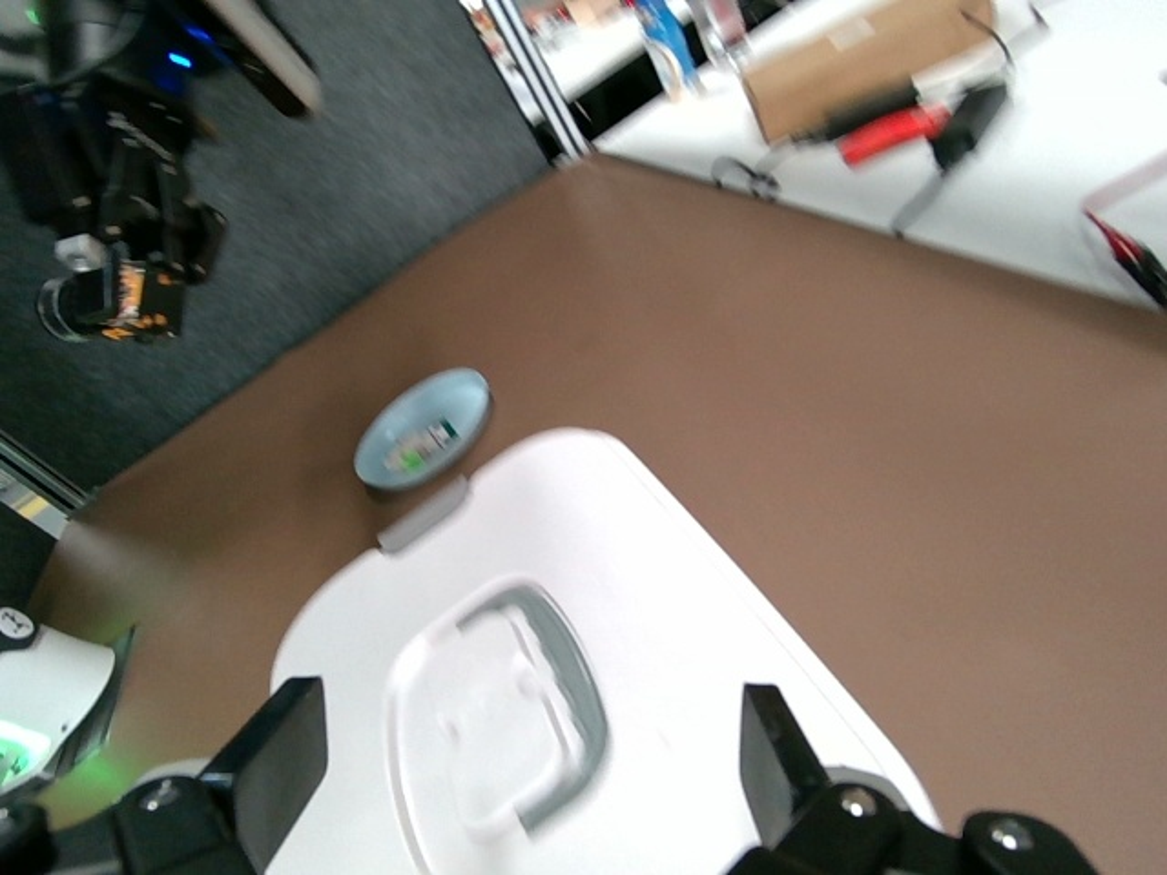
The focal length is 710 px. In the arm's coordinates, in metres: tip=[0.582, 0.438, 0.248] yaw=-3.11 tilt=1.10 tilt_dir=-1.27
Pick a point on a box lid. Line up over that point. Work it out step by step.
Box lid: pixel (602, 693)
Going straight down, the gripper lands at: (702, 854)
Gap right in the image ≈ -0.032 m
Gap up in the image ≈ 0.065 m
Image right, in the arm's axes = (cos(yaw), sin(yaw)) = (cos(-3.11), sin(-3.11)) = (-1.000, -0.032)
Image up, in the arm's axes = (-sin(yaw), cos(yaw)) = (0.032, -1.000)
Move = gap right · image right + gap up · image up = -0.032 · (-1.000, -0.032) + 0.065 · (0.032, -1.000) = (0.034, -0.064) m
Goal = tip + move = (0.582, 0.438) + (0.034, -0.064) = (0.616, 0.374) m
Distance to move = √(0.034² + (-0.064)²) = 0.072 m
Lined up already (within 0.02 m)? 0.072 ≥ 0.02, so no
